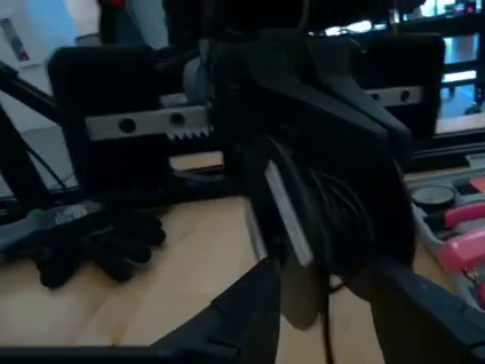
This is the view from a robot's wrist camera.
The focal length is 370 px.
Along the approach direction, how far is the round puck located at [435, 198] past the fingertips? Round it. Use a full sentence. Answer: In the pointing direction, the distance still to close between the jaws and the round puck located at [435, 198] is 0.25 m.
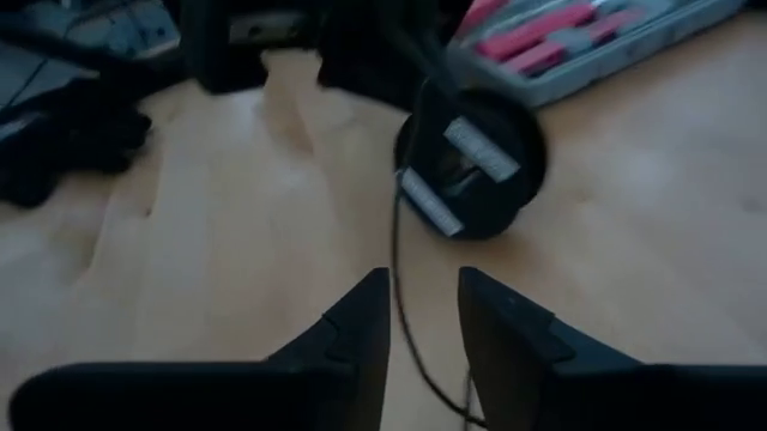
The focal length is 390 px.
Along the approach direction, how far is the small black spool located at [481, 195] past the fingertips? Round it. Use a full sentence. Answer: In the pointing direction, the distance still to close between the jaws and the small black spool located at [481, 195] is 0.07 m.
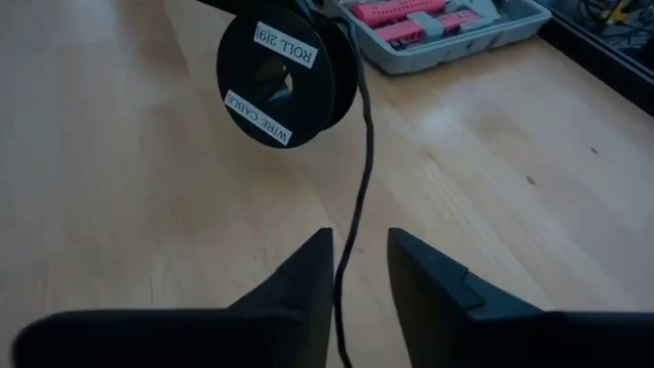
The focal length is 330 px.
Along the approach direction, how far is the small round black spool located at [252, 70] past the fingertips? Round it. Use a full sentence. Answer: In the pointing direction, the distance still to close between the jaws and the small round black spool located at [252, 70] is 0.08 m.
